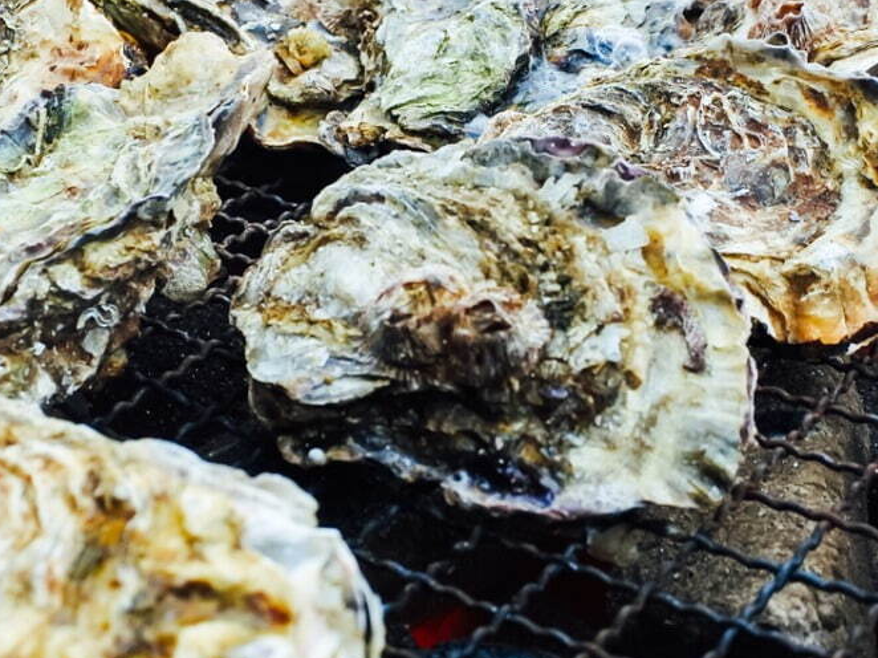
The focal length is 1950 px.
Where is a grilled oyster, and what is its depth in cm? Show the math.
Position in the image: (505, 330)
Opposite edges: (243, 287), (752, 374)
Apparent size = √((752 - 243)² + (374 - 287)²) = 516 px
Physical size ≈ 11.0 cm
Distance from the camera = focal length · physical size / apparent size = 1950 · 11.0 / 516 = 41.6 cm
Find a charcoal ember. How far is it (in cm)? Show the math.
Position in the image: (765, 526)
Opposite edges: (654, 609), (861, 434)
Apparent size = √((861 - 654)² + (609 - 434)²) = 271 px
Physical size ≈ 6.3 cm
Distance from the camera = focal length · physical size / apparent size = 1950 · 6.3 / 271 = 45.3 cm
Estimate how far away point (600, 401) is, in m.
0.410
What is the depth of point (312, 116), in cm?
53.3
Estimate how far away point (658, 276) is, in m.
0.419
